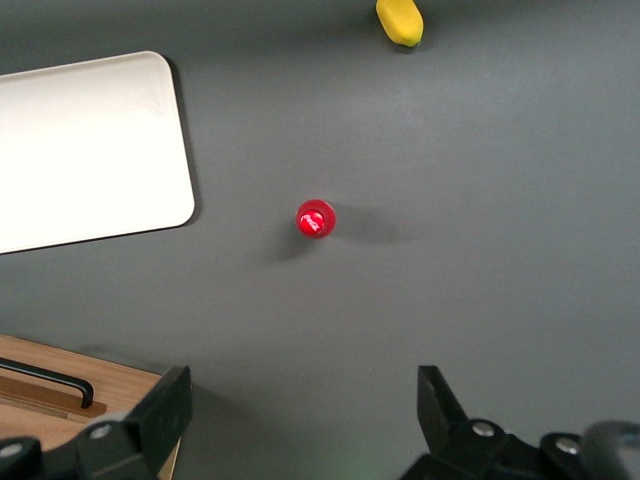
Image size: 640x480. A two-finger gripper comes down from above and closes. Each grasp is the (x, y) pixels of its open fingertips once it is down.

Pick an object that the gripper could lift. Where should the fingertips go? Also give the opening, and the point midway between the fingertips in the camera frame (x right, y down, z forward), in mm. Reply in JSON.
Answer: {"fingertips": [[313, 252], [318, 187]], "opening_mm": 89, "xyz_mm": [-12, -28, 530]}

